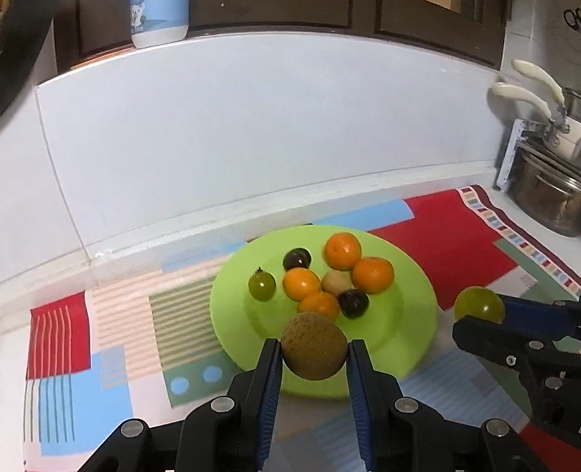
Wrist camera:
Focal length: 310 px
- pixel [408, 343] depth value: 23.4 cm
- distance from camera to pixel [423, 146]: 42.0 cm
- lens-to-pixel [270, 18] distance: 29.8 cm
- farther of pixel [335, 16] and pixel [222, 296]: Pixel [335, 16]
